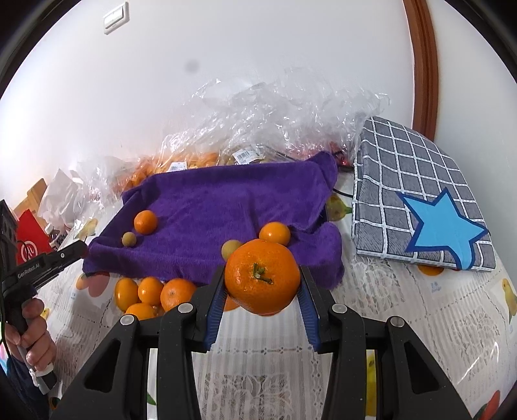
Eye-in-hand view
**Question:** To move the yellow-green fruit at (x=128, y=238) onto the spot of the large orange at (x=261, y=270) by the shortest path, which way does it go in the image, right or left?
**Answer:** right

**Question:** Which side of the frame, left or right, would you cut away to lose the yellow-green fruit at (x=128, y=238) while keeping the large orange at (x=261, y=270)?
**Answer:** left

**Question:** Using a camera frame where z increases straight out from the lens, is the z value of the yellow-green fruit at (x=128, y=238) larger than that of the large orange at (x=261, y=270)?
**Answer:** yes

